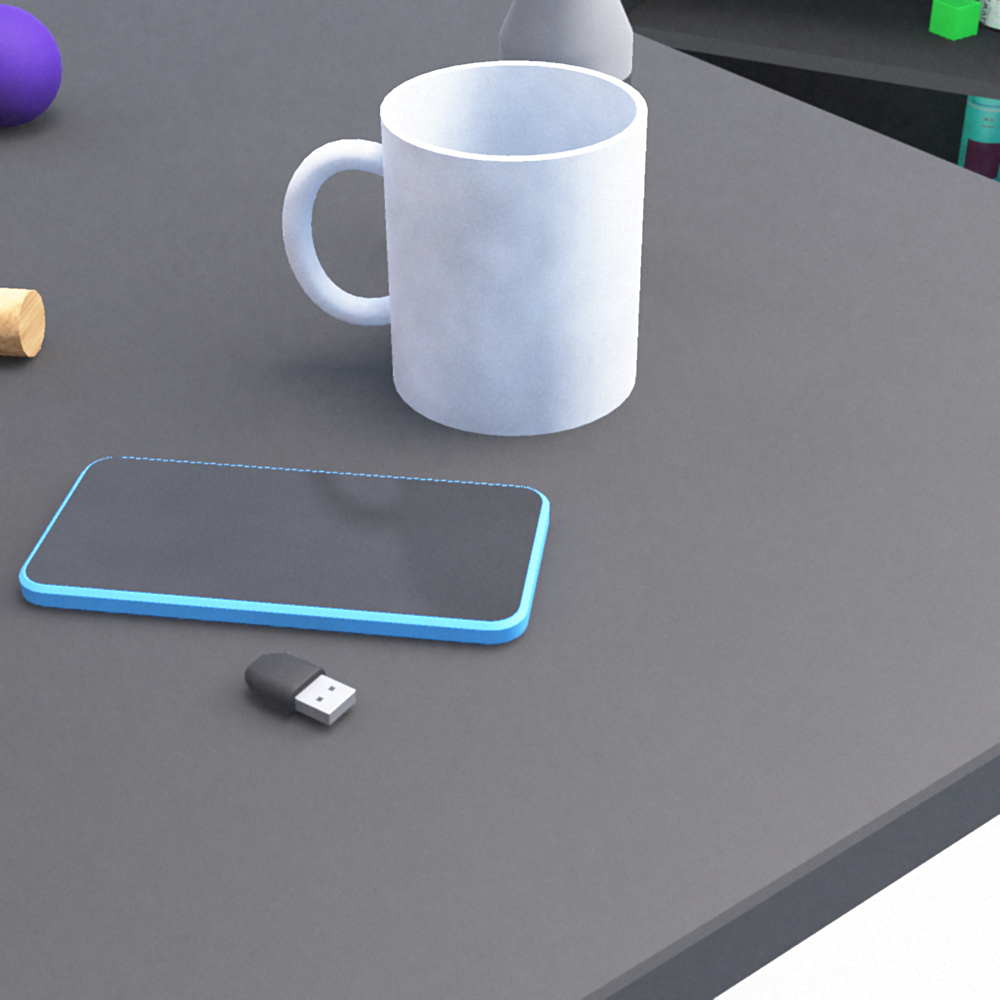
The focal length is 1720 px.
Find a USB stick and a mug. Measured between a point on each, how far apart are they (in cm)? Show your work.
USB stick: pixel (298, 687), depth ≈ 47.0 cm
Mug: pixel (498, 243), depth ≈ 55.3 cm
Gap in the image plane ≈ 14.4 cm
Depth gap = 55.3 − 47.0 = 8.3 cm
Straight-line distance = √(gap in the image plane² + depth gap²) = √(14.4² + 8.3²) = 16.6 cm
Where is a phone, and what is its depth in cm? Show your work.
Pixel: (294, 550)
Edges: (48, 527), (538, 568)
Size in pixels = √((538 − 48)² + (568 − 527)²) = 492 px
Actual size ≈ 15.4 cm
Distance = focal length × actual size / size in pixels = 1720 × 15.4 / 492 = 53.8 cm
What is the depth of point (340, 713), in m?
0.469
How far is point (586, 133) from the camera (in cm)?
61.2
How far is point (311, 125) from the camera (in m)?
0.829
